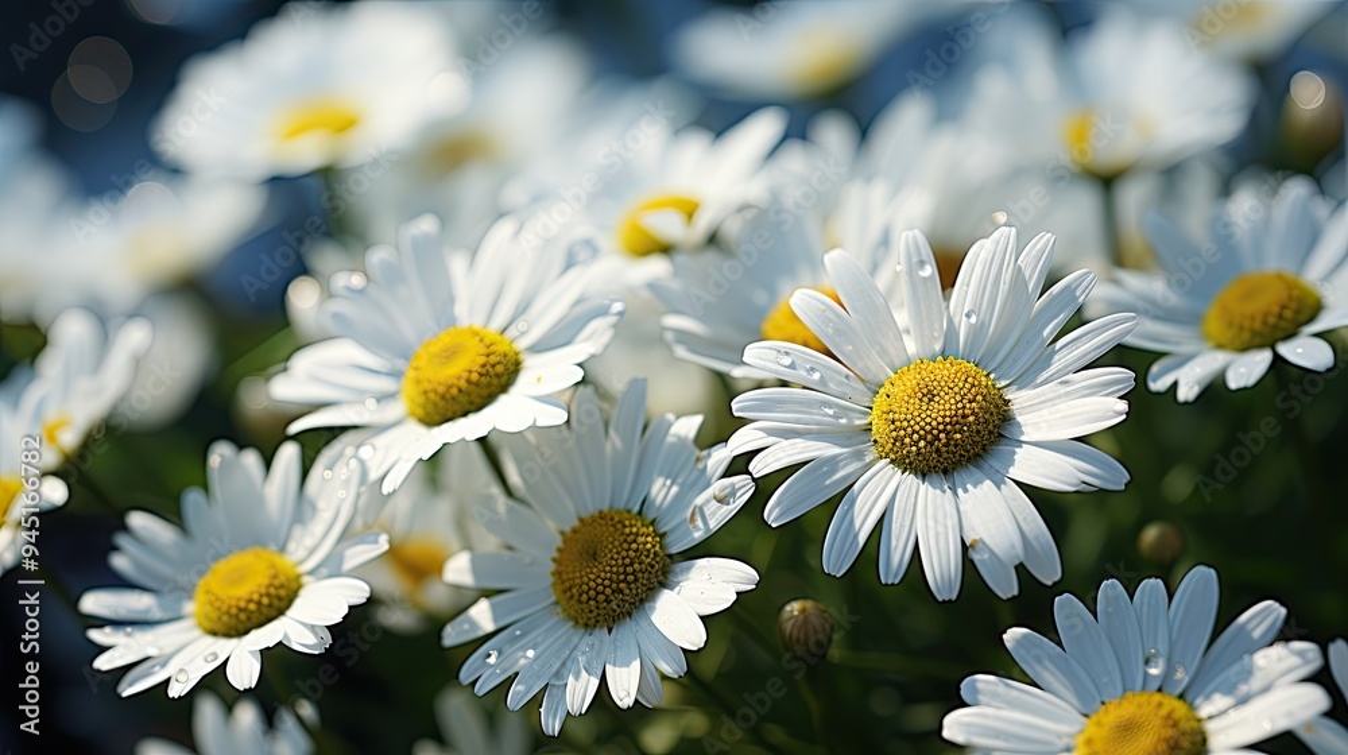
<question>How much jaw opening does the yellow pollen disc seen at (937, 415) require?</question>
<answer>0.016 m</answer>
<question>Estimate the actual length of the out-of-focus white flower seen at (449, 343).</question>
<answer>0.045 m or so.</answer>
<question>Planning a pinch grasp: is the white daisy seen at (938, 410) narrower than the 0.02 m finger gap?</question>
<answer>No</answer>
